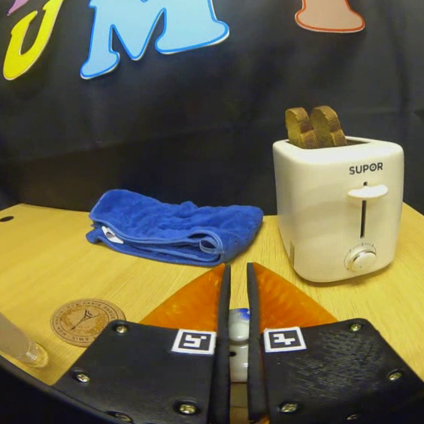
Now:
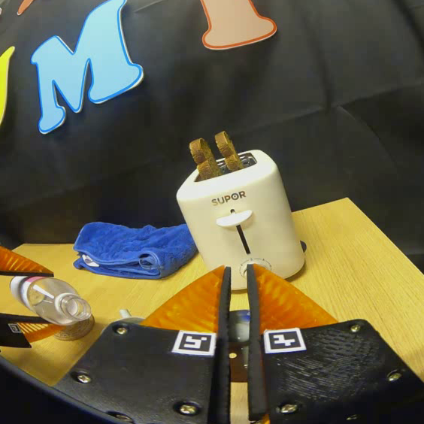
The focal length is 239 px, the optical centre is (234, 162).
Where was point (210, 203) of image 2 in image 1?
[345, 170]
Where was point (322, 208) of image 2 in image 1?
hidden
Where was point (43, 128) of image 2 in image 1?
[86, 73]
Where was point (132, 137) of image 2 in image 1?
[198, 98]
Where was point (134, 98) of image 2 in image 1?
[210, 57]
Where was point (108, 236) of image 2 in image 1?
[136, 208]
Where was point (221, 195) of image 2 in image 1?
[359, 164]
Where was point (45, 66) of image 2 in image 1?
[105, 10]
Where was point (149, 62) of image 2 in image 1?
[235, 24]
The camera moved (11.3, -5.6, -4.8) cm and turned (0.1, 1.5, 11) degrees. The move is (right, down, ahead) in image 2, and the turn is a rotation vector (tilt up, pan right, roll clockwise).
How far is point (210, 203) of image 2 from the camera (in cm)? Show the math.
Same point in image 1: (345, 170)
Lens distortion: too large to triangulate
Depth by eye ~ 23.7 cm
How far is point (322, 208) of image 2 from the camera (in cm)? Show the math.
Same point in image 1: hidden, so can't triangulate
Depth by eye ~ 45.6 cm
